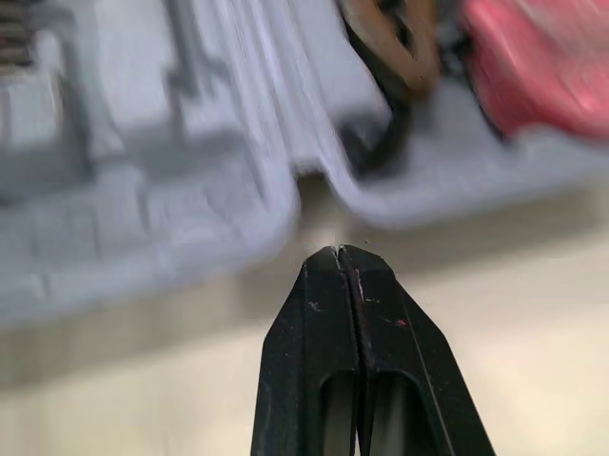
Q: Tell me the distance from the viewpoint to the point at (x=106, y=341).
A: The scene depth at the point at (x=106, y=341) is 94 mm.
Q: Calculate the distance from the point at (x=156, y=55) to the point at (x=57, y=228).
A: The point at (x=156, y=55) and the point at (x=57, y=228) sit about 54 mm from each other.
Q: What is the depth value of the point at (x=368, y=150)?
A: From the viewpoint of this photo, the point at (x=368, y=150) is 99 mm away.
